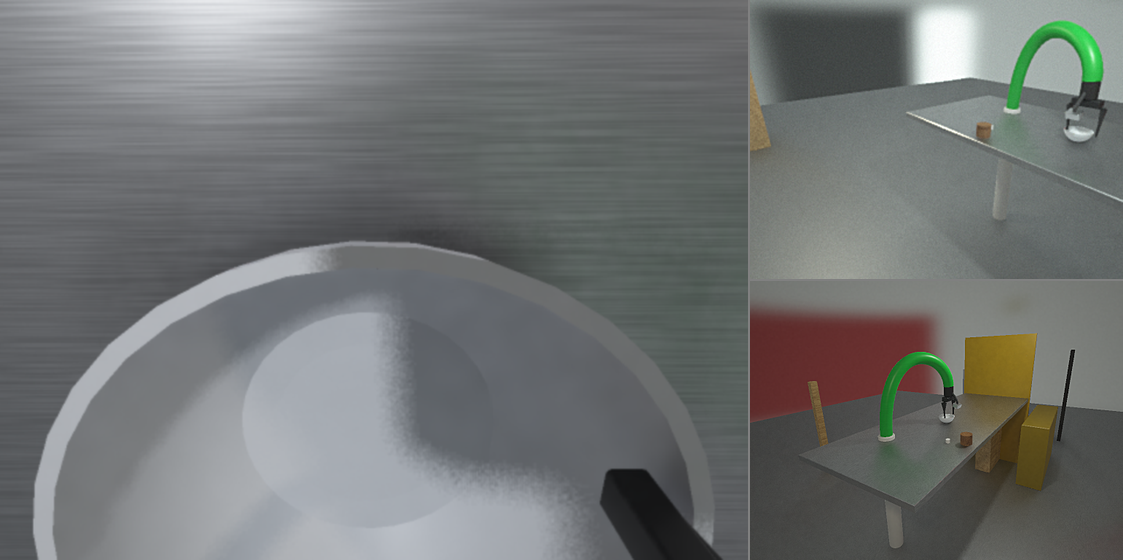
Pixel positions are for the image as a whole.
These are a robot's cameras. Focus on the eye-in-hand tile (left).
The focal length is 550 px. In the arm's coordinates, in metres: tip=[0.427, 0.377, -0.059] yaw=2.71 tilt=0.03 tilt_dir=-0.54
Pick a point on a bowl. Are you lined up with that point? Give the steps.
Bowl: at (360, 435)
Where the gripper would land: (296, 377)
Gap right in the image ≈ 0.014 m
Gap up in the image ≈ -0.014 m
Image right, in the arm's axes = (cos(yaw), sin(yaw)) = (cos(2.71), sin(2.71)) = (-0.908, 0.418)
Image up, in the arm's axes = (-sin(yaw), cos(yaw)) = (-0.418, -0.908)
Move = gap right × image right + gap up × image up = 0.014 × (-0.908, 0.418) + (-0.014) × (-0.418, -0.908) = (-0.007, 0.019) m
Goal = tip + move = (0.427, 0.377) + (-0.007, 0.019) = (0.420, 0.396) m
Distance to move = √((-0.007)² + 0.019²) = 0.02025 m
Lined up (within 0.02 m)? 0.02025 ≥ 0.02, so no
